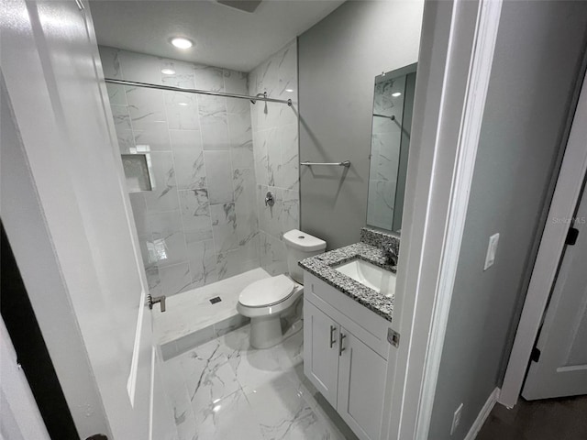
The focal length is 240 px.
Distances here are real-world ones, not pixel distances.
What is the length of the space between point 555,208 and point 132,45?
113 inches

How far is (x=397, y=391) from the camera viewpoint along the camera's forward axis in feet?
2.64

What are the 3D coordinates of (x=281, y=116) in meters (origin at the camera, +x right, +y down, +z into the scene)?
(-0.11, -0.91, 2.12)

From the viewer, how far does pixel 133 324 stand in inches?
25.1

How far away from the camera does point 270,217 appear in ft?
8.50

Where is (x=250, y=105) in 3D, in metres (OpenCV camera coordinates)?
(-0.45, -1.20, 2.52)

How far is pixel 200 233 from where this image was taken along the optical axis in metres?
2.57

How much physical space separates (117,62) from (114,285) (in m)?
2.27

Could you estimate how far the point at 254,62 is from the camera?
2.22 metres

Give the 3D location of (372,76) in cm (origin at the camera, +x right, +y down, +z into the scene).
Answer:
(45, -81, 135)

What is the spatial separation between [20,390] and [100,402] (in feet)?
0.41

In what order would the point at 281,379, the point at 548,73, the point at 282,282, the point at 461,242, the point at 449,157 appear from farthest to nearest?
the point at 282,282 > the point at 281,379 > the point at 548,73 > the point at 461,242 > the point at 449,157

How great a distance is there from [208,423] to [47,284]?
5.17ft

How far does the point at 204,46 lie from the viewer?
1.87 metres

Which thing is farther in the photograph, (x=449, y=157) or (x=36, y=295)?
(x=449, y=157)

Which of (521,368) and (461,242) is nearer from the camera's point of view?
(461,242)

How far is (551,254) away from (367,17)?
5.05 ft

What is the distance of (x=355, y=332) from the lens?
107 centimetres

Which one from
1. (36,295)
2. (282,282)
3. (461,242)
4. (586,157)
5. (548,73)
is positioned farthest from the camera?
(282,282)

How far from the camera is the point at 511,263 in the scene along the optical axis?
1038 millimetres

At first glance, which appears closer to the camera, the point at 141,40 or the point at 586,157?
the point at 586,157

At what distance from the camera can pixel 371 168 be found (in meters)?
1.46

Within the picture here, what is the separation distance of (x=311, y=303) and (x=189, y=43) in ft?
6.81
